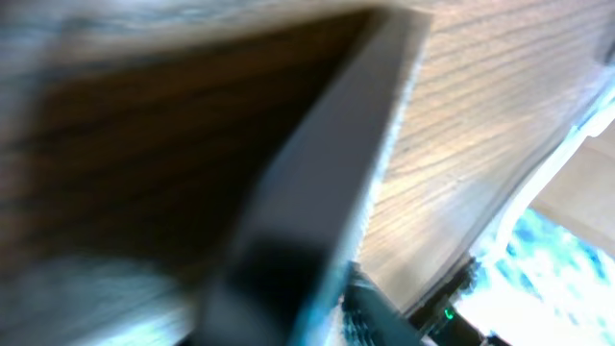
The depth of the surface at column 349, row 53 is 0.068 metres.
The distance from the camera to the surface at column 233, row 18 is 0.048 metres.
The surface at column 575, row 82 has a depth from the camera of 0.247 metres.
The surface at column 91, row 228 appears at a camera distance of 0.053 metres.
